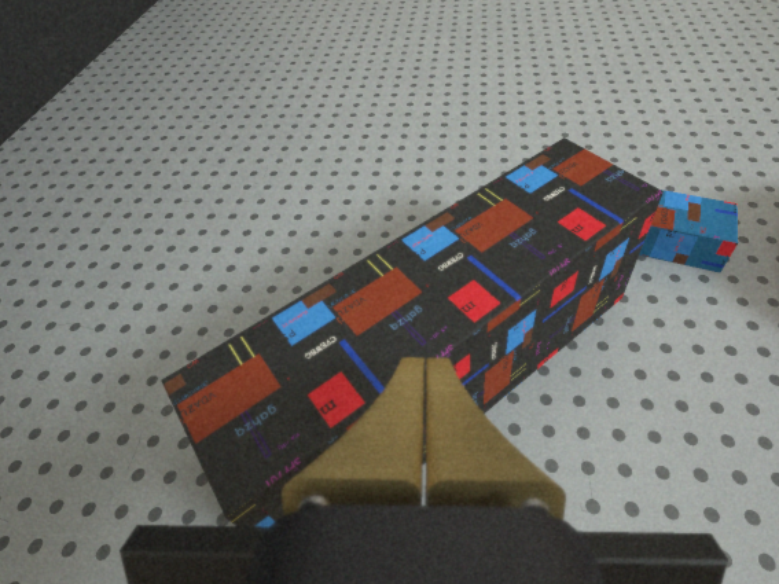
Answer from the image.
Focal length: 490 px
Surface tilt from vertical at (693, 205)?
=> Approximately 90 degrees
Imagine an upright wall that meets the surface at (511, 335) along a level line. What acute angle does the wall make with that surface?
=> Approximately 0 degrees
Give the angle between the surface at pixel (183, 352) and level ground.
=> Approximately 0 degrees
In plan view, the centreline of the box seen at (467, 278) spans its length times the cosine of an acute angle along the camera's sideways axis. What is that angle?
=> Approximately 36 degrees
